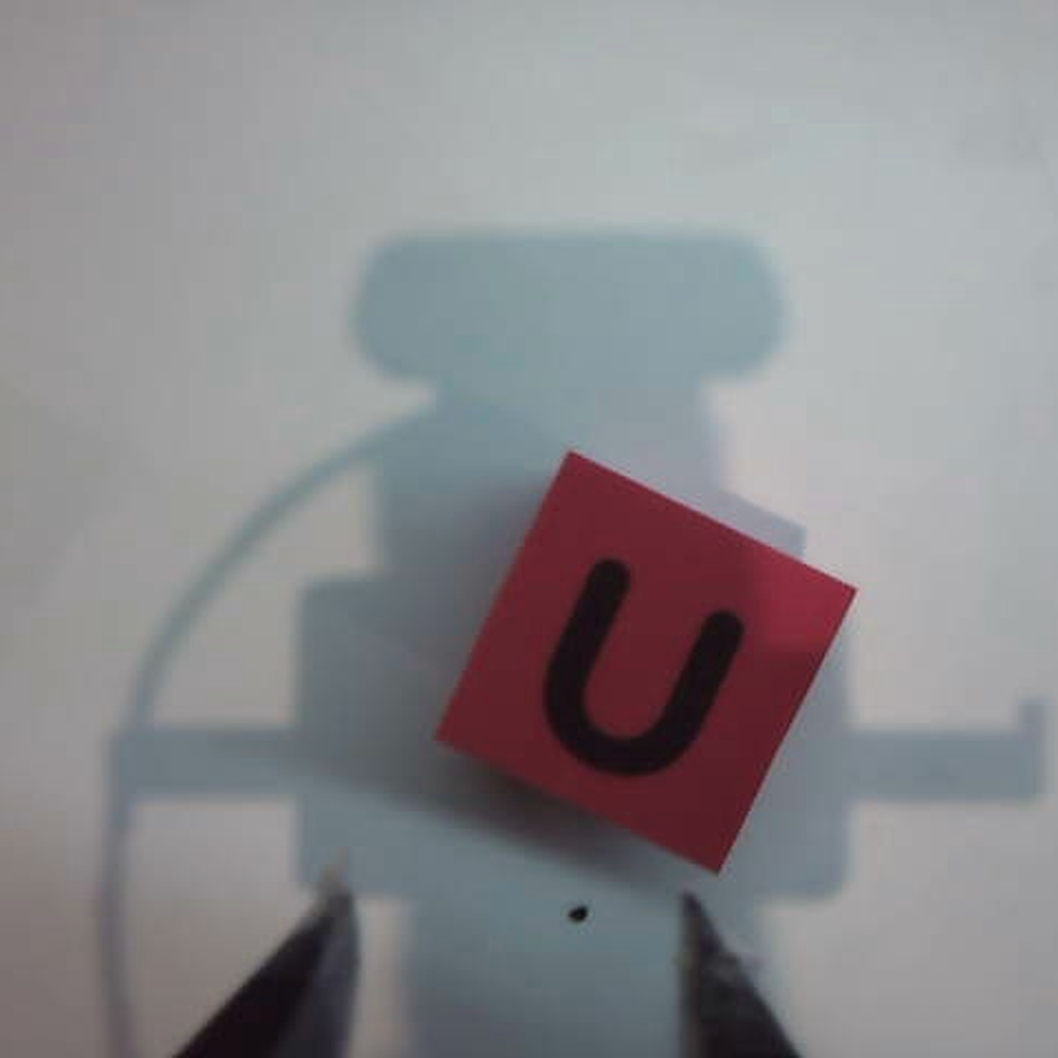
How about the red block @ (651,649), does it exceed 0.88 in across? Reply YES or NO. YES
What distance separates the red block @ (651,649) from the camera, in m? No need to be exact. 0.16 m
